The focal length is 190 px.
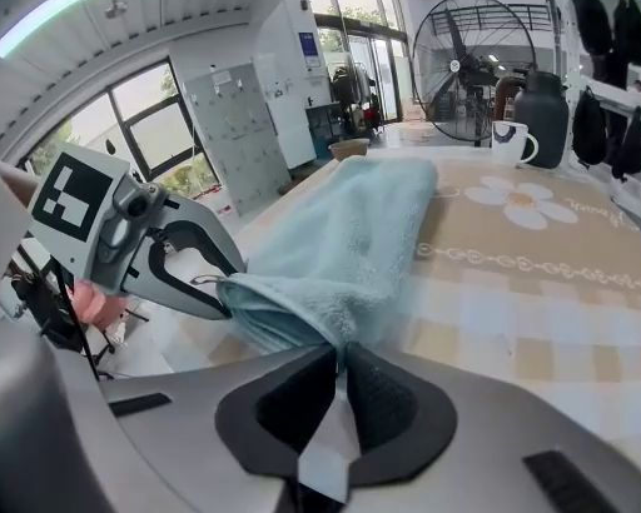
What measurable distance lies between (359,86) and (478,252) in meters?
4.18

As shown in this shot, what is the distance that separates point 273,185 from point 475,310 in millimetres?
2917

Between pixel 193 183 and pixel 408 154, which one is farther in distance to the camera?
pixel 193 183

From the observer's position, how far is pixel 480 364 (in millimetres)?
86

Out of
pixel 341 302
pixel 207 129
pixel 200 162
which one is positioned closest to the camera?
pixel 341 302

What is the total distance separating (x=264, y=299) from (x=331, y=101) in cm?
400.2

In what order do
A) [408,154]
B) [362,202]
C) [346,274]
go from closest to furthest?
[346,274]
[362,202]
[408,154]

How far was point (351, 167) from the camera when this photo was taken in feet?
0.96

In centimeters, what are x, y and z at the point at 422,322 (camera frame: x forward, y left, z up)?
(12.2, -7.3, -4.9)

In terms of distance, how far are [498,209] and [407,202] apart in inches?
5.80

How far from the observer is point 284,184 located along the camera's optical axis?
2.78 meters

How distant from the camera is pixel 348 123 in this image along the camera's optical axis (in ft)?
10.15

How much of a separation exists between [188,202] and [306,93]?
3601mm

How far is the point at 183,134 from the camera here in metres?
2.23

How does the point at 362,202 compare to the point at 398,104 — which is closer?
the point at 362,202

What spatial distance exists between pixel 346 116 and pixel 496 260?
393.7 centimetres

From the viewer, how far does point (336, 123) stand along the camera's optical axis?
10.181ft

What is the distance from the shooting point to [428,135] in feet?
8.33

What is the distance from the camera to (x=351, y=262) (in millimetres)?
147

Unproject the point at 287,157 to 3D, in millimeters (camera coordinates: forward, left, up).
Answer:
(2591, 513, 1462)

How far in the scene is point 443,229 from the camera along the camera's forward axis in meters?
0.19

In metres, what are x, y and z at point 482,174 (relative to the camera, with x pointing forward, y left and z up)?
(0.269, -0.310, 0.159)

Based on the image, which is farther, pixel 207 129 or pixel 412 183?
pixel 207 129
